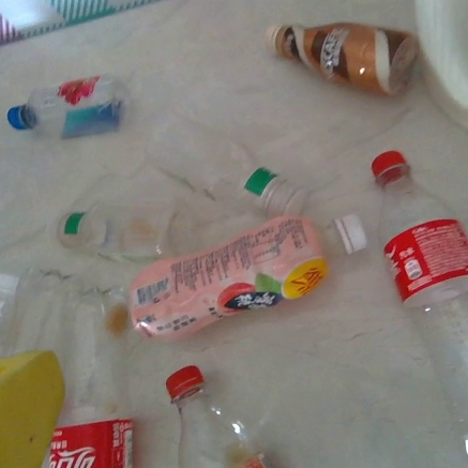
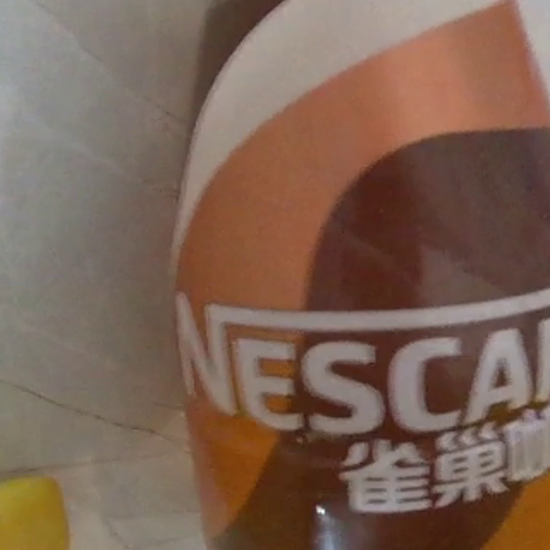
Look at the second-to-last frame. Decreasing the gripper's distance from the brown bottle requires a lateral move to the right.
